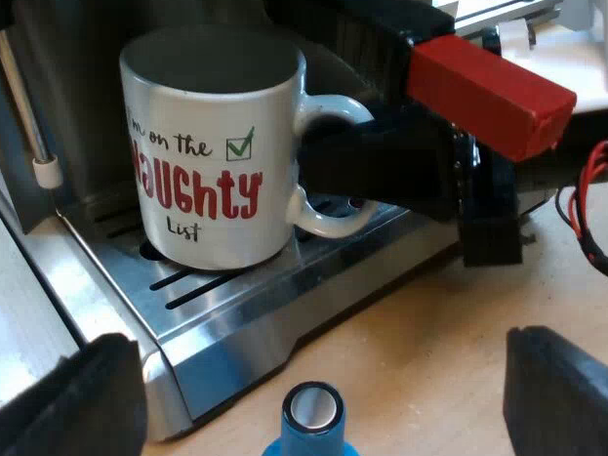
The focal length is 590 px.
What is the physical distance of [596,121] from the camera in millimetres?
227

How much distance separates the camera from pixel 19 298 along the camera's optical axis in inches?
11.53

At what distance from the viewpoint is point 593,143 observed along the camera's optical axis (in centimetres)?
23.3

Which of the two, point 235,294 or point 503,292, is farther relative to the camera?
point 503,292

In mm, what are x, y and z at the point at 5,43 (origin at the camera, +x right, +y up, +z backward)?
(-130, 80, -263)

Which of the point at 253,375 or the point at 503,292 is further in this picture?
the point at 503,292

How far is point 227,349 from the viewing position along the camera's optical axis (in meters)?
0.277

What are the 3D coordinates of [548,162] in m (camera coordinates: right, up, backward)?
(0.100, 0.027, -0.242)

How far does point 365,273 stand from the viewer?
0.326 meters

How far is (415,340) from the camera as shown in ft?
1.115

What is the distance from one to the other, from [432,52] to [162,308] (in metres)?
0.173

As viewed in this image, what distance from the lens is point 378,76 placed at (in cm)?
18.9

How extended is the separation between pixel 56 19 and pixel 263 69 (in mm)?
98

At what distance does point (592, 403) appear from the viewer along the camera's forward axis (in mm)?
85

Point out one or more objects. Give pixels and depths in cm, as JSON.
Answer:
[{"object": "blue tamper", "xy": [312, 423], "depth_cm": 22.2}, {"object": "white mug", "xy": [213, 159], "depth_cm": 25.0}, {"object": "thin steam wand", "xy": [32, 120], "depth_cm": 29.1}, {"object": "wooden table", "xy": [432, 315], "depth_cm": 35.4}]

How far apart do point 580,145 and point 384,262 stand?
0.127 m

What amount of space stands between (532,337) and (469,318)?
254 millimetres

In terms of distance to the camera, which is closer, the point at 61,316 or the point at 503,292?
the point at 61,316
